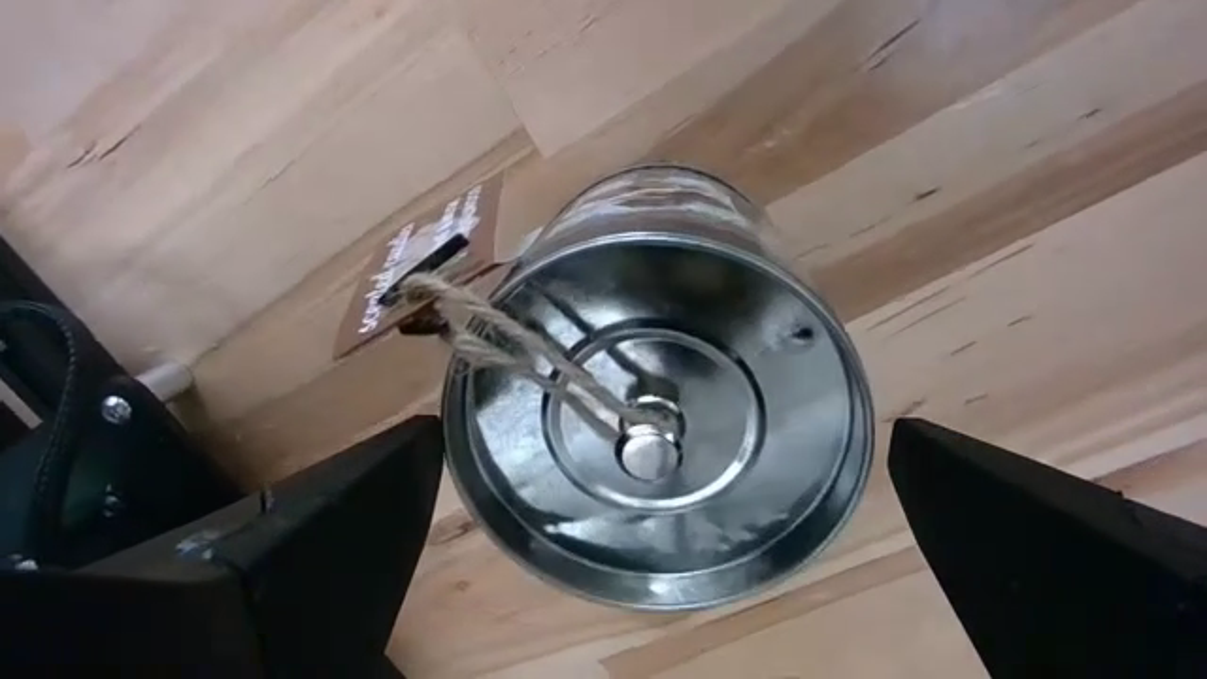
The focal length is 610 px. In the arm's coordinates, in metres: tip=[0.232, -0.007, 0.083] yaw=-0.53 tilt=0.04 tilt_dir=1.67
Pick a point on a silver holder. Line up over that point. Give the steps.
Silver holder: pixel (657, 438)
Where the gripper would land: (664, 451)
Error right in the picture ~ -0.002 m
Error up in the picture ~ 0.005 m
Picture right, in the arm's axes = (cos(yaw), sin(yaw)) = (cos(-0.53), sin(-0.53)) = (0.863, -0.506)
Picture up, in the arm's axes = (-sin(yaw), cos(yaw)) = (0.506, 0.863)
Move = error right * picture right + error up * picture up = -0.002 * (0.863, -0.506) + 0.005 * (0.506, 0.863) = (0.001, 0.005) m
Goal = tip + move = (0.232, -0.007) + (0.001, 0.005) = (0.233, -0.002) m
Distance to move = sqrt(0.001**2 + 0.005**2) = 0.005 m
Lined up already (within 0.02 m)? 0.005 < 0.02, so yes
